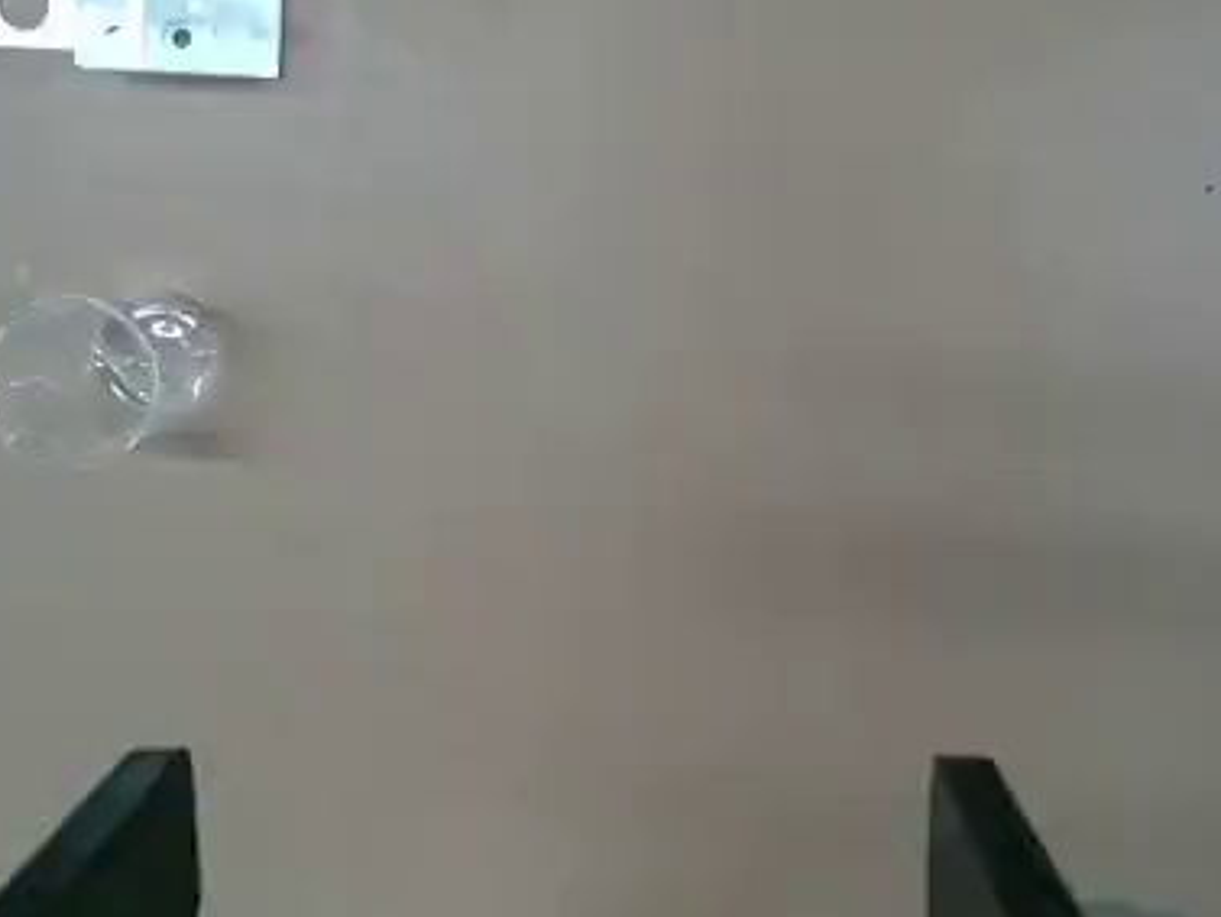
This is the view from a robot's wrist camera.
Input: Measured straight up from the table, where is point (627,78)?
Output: It's 0 inches up.
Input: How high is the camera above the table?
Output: It's 25 inches up.
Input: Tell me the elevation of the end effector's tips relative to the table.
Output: The drop is 19 inches.
